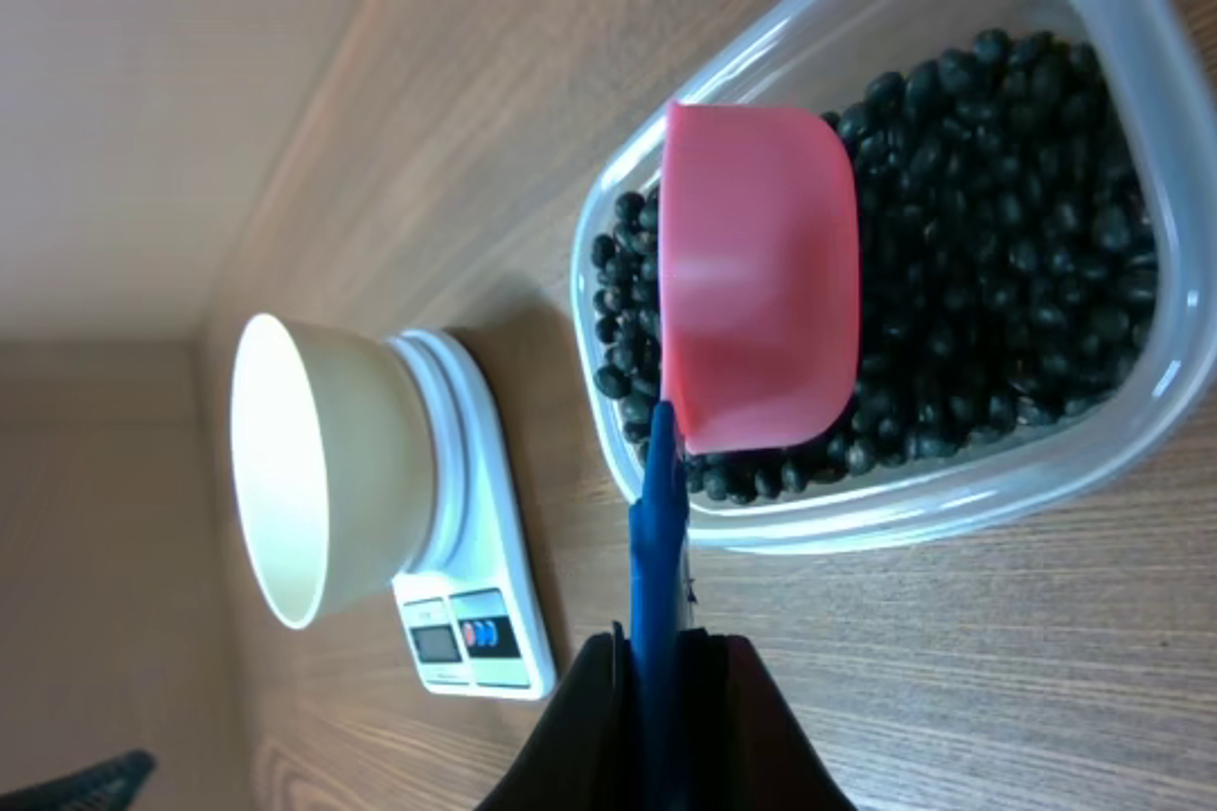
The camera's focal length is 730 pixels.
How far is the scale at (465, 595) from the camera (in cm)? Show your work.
Physical size ≈ 21.2 cm
Edges: (407, 332), (488, 694)
Size in pixels = √((488 - 407)² + (694 - 332)²) = 371 px
Distance = focal length · physical size / size in pixels = 730 · 21.2 / 371 = 41.7 cm
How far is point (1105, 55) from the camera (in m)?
0.119
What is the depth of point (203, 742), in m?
0.949
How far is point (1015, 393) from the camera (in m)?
0.169
